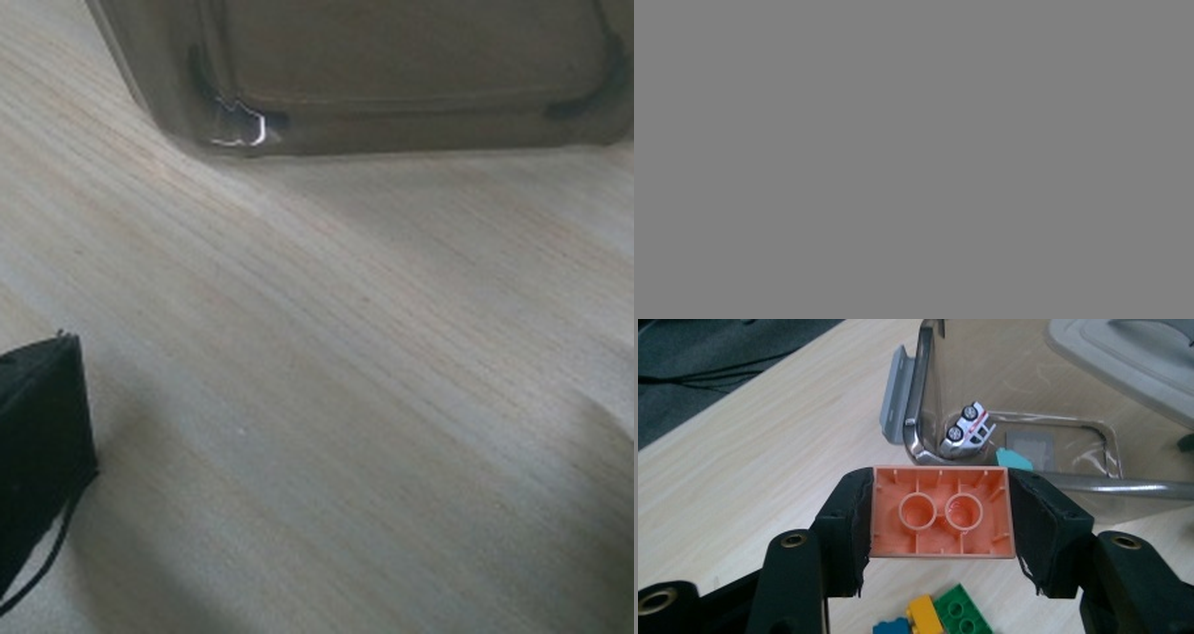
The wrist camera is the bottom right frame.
Q: Which is the more faraway one, the green brick at pixel (x=962, y=616) or the small white toy car at pixel (x=966, y=429)?
A: It's the small white toy car.
Q: Between pixel (x=1027, y=465) and the small white toy car at pixel (x=966, y=429), how far is it?
A: 2.7 inches or so.
Q: Quick one: depth of the yellow brick at pixel (x=924, y=614)?
A: Somewhere near 9.2 inches.
Q: Quick one: depth of pixel (x=973, y=478)?
A: About 4.0 inches.
Q: What's the camera's distance to pixel (x=844, y=382)?
A: It's roughly 15.0 inches from the lens.
Q: depth check: pixel (x=643, y=440) vs pixel (x=903, y=388), which is farther
A: Pixel (x=643, y=440) is further.
Q: Say whether pixel (x=1027, y=465) is located less than 30 inches from the camera that shot this. Write 1 for yes and 0 for no.
A: 1
Q: How far back from the lens is pixel (x=722, y=355)?
A: Close to 52.6 inches.
